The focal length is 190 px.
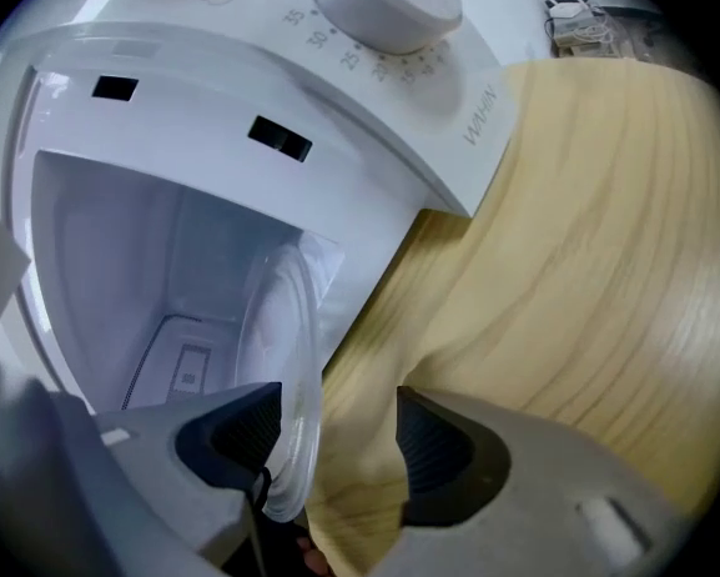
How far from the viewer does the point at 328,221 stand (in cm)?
8.6

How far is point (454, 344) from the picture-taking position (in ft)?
0.30

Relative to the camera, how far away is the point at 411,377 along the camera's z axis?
105mm

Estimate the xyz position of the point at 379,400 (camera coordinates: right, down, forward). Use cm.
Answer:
(1.4, 7.5, 11.6)

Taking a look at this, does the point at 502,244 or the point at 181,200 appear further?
the point at 181,200

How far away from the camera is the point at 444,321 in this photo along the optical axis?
10.0 cm

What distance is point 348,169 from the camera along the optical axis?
0.253 feet

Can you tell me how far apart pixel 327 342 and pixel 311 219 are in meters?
0.08

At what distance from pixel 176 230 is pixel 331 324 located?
31.1 cm

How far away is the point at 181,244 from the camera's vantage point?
0.762ft

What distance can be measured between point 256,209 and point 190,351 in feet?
1.18

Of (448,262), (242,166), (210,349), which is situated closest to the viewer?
(242,166)

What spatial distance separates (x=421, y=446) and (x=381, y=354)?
0.07 metres

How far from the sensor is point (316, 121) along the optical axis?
0.191ft

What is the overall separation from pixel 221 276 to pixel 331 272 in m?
0.30

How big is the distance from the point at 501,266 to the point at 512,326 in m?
0.03

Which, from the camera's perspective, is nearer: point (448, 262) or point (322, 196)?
point (322, 196)

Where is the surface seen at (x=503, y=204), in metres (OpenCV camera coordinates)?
(0.079, -0.046, 0.087)

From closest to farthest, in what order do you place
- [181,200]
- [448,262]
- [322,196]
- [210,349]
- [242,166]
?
[242,166]
[322,196]
[448,262]
[181,200]
[210,349]

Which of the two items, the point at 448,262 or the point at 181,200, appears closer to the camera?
the point at 448,262

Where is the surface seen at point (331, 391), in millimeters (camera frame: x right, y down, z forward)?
(-24, 92, 153)

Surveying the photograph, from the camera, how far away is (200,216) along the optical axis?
0.23 m

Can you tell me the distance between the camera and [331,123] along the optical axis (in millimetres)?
58
